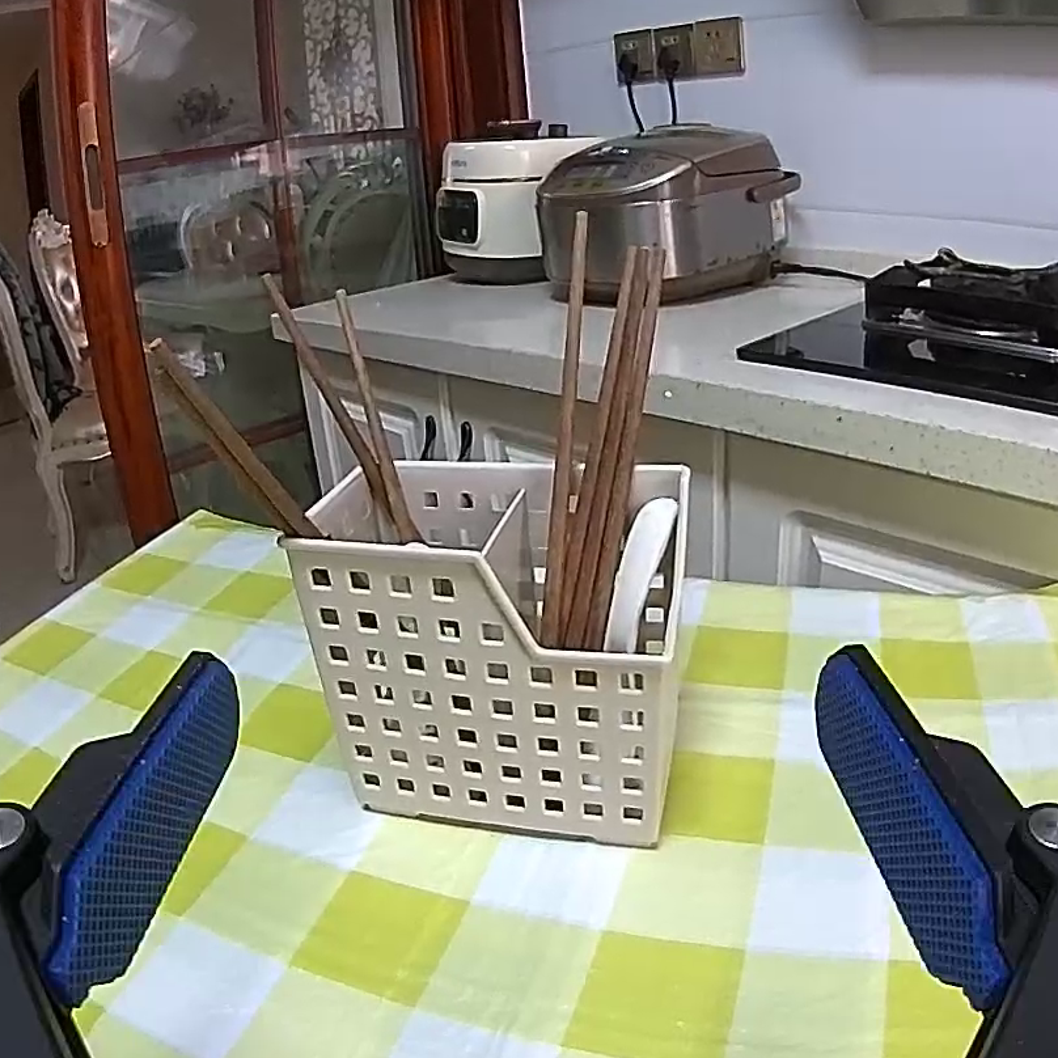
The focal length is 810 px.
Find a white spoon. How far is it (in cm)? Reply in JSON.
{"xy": [642, 567], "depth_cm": 31.9}
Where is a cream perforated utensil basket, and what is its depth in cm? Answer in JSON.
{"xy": [498, 711], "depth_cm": 30.2}
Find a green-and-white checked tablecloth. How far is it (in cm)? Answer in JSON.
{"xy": [524, 1012], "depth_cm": 24.1}
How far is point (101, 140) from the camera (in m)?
1.03
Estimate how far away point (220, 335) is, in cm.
129.3
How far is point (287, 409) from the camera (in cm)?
142.5
